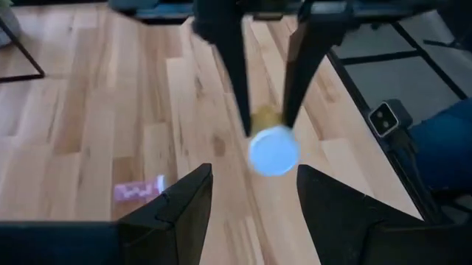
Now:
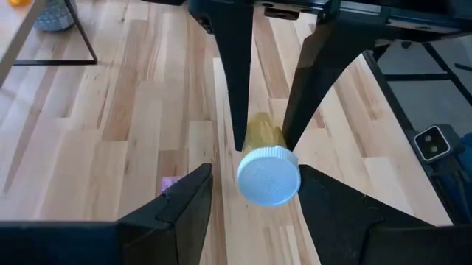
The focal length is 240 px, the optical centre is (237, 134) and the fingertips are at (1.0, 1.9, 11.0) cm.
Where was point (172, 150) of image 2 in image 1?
[127, 156]
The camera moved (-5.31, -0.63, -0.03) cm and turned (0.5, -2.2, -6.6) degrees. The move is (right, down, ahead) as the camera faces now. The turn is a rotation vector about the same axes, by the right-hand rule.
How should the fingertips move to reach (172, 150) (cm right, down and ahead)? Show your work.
Same point in image 1: (127, 156)
Lens distortion: small
Without the rotation = (127, 156) rotated by (-0.5, 2.2, 6.6) degrees = (136, 146)
Shift in x = 136 - 172 = -36 px
Pixels from centre = 136 - 237 = -101 px
Depth = (focal length * move right - pixels from centre * move ahead) / shift = (240 * (-5.31) - (-101) * (-0.03)) / (-36) = (-1274.4 - 3.03) / (-36) = -1277.43 / (-36) = 35.5 cm
Right of the camera = (x - centre x) * depth / focal length = (172 - 237) * 35.5 / 240 = -9.6 cm
Down from the camera = (y - centre y) * depth / focal length = (150 - 134) * 35.5 / 240 = 2.4 cm
From the fingertips = (right, down, depth) - fingertips = (-9.6, 2.4, 35.5) - (1.0, 1.9, 11.0) = (-10.6, 0.5, 24.5) cm
Between the fingers? no
